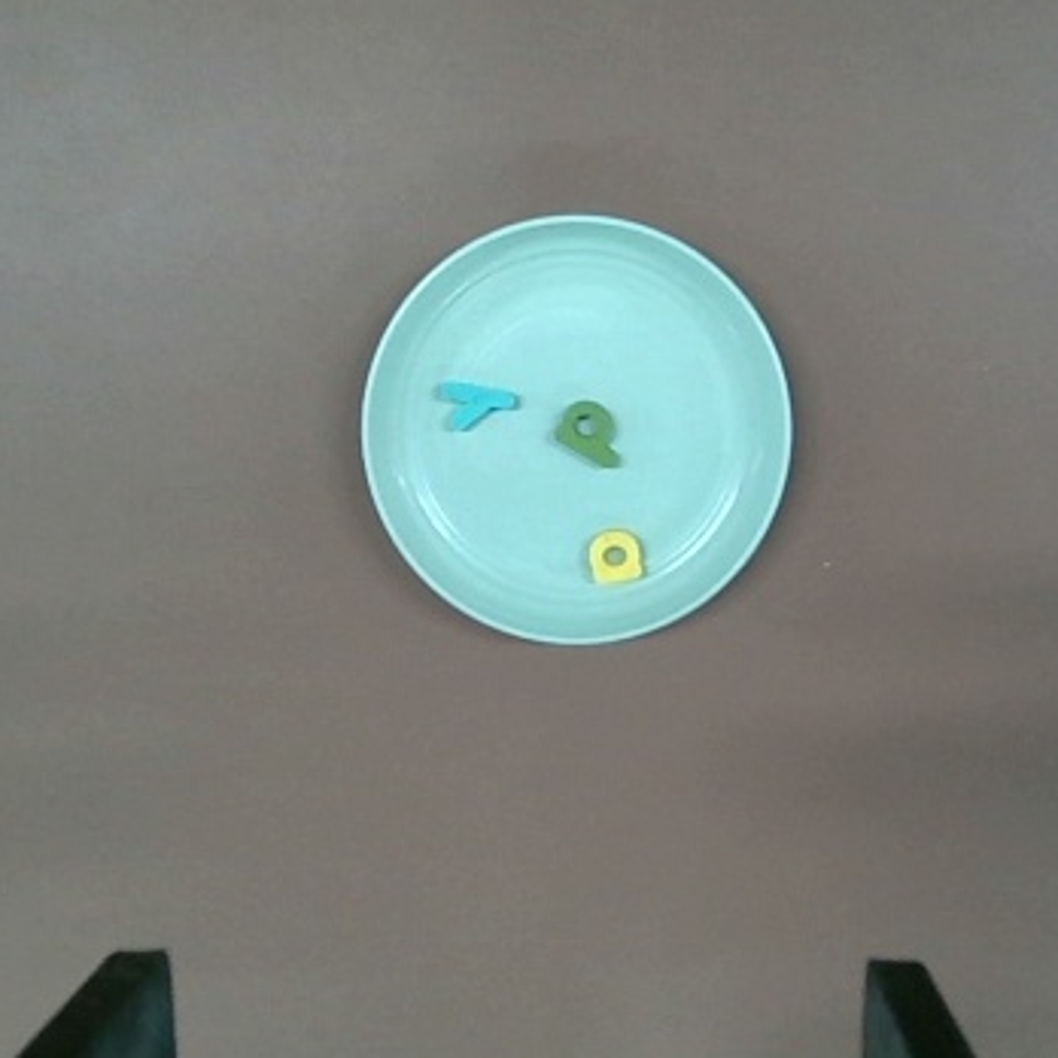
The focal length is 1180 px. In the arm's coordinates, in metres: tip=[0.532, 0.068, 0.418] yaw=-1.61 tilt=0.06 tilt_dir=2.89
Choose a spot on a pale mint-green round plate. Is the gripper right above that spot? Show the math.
Pale mint-green round plate: pixel (554, 311)
Spot straight below the gripper: (585, 533)
Gap right in the image ≈ -0.013 m
Gap up in the image ≈ 0.106 m
Image right, in the arm's axes = (cos(yaw), sin(yaw)) = (cos(-1.61), sin(-1.61)) = (-0.039, -0.999)
Image up, in the arm's axes = (-sin(yaw), cos(yaw)) = (0.999, -0.039)
Move = gap right × image right + gap up × image up = -0.013 × (-0.039, -0.999) + 0.106 × (0.999, -0.039) = (0.106, 0.009) m
New position = tip + move = (0.532, 0.068) + (0.106, 0.009) = (0.638, 0.077) m
Length of the move = √(0.106² + 0.009²) = 0.106 m
Lined up (within 0.02 m)? 0.106 ≥ 0.02, so no
